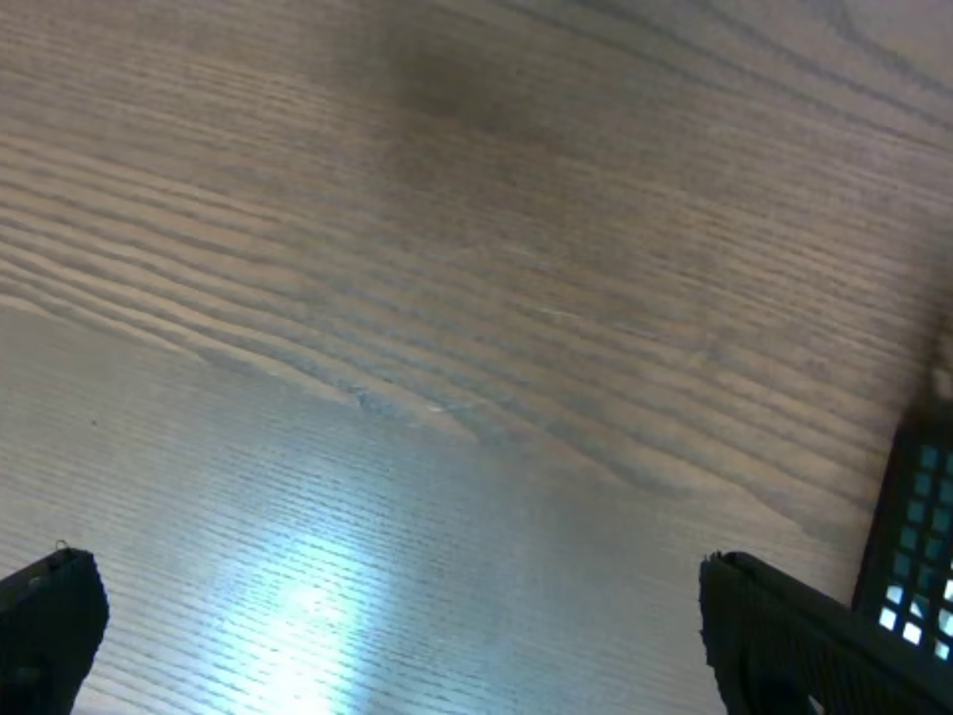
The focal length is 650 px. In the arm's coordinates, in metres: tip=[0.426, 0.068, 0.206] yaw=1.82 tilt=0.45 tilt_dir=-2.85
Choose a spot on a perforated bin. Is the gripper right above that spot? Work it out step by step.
Perforated bin: pixel (938, 594)
Going straight down, the gripper lands at: (400, 424)
Error right in the picture ≈ 0.231 m
Error up in the picture ≈ -0.067 m
Picture right, in the arm's axes = (cos(yaw), sin(yaw)) = (cos(1.82), sin(1.82)) = (-0.247, 0.969)
Picture up, in the arm's axes = (-sin(yaw), cos(yaw)) = (-0.969, -0.247)
Move = error right × picture right + error up × picture up = 0.231 × (-0.247, 0.969) + (-0.067) × (-0.969, -0.247) = (0.008, 0.240) m
Target = tip + move = (0.426, 0.068) + (0.008, 0.240) = (0.434, 0.308) m
Distance to move = √(0.008² + 0.240²) = 0.240 m
Lined up (within 0.02 m)? 0.240 ≥ 0.02, so no
